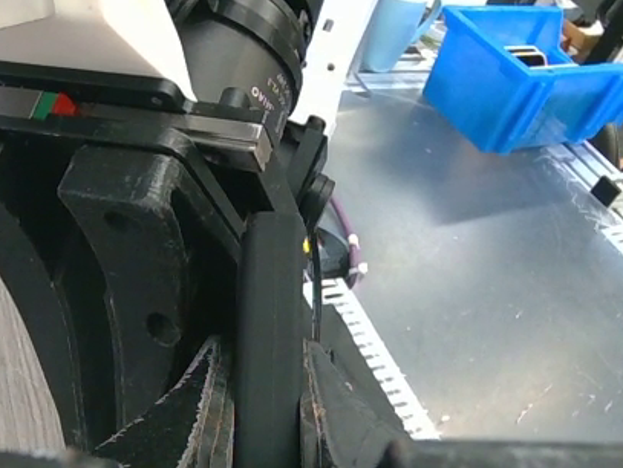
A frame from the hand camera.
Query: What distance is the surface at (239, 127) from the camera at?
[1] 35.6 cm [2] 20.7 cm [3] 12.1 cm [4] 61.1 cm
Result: 3
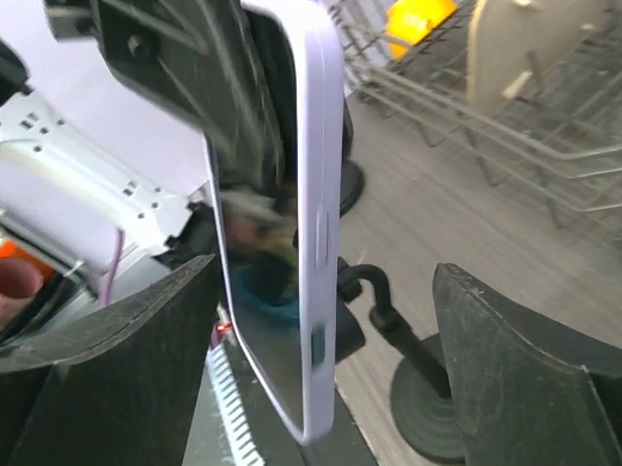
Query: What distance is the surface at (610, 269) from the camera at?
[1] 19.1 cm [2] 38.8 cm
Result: 2
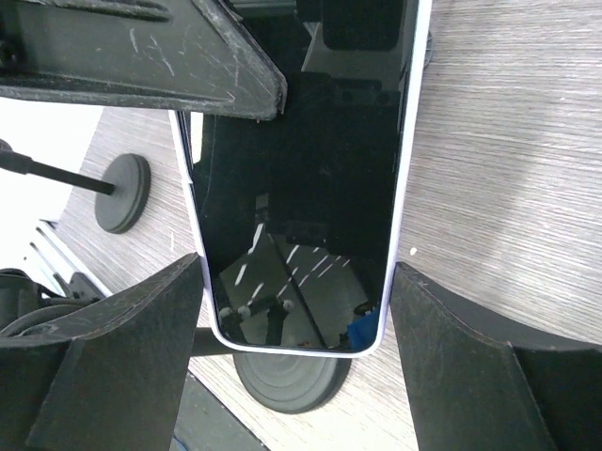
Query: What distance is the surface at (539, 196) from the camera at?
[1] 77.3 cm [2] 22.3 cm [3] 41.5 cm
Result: 2
